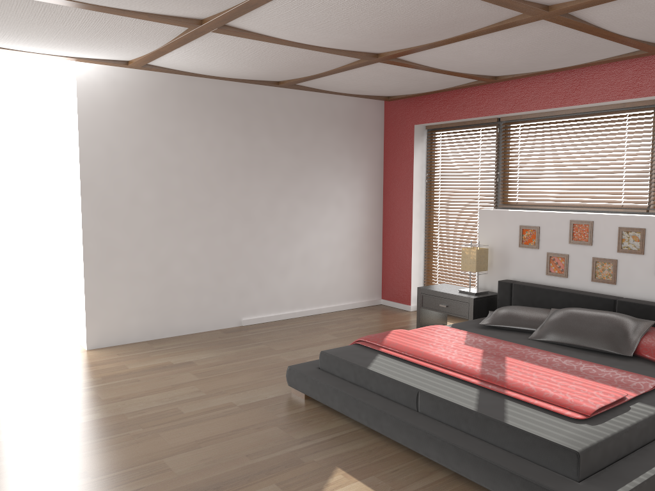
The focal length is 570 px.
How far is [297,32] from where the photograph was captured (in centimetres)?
346

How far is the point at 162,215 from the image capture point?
5.18m

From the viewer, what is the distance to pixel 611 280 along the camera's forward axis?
4.52 m

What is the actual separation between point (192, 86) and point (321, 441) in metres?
3.53

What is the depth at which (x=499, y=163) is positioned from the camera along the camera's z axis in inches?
223

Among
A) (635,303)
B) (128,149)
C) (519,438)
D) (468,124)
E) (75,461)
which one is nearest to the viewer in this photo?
(519,438)

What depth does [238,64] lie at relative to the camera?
4.26m

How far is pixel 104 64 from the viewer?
4.46 meters

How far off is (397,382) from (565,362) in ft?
3.54

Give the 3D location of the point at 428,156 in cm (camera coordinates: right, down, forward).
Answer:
(114, -100, 639)

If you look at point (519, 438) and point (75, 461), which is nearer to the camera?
point (519, 438)

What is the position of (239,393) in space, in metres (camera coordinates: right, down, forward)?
(-0.60, 1.01, 3.87)

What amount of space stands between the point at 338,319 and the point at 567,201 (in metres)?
2.55

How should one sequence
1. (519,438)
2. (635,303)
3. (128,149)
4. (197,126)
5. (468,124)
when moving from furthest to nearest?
(468,124) → (197,126) → (128,149) → (635,303) → (519,438)

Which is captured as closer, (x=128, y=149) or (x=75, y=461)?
(x=75, y=461)

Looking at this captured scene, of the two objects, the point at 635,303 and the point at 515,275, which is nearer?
the point at 635,303

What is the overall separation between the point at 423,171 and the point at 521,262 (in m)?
1.74

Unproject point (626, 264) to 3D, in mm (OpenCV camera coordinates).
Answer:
(2329, 152, 4417)

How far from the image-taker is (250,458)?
2.95 metres

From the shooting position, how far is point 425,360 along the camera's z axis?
3.51 metres

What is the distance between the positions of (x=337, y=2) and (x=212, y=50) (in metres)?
1.36

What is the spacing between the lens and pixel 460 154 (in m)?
6.04

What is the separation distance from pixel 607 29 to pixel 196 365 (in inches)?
146
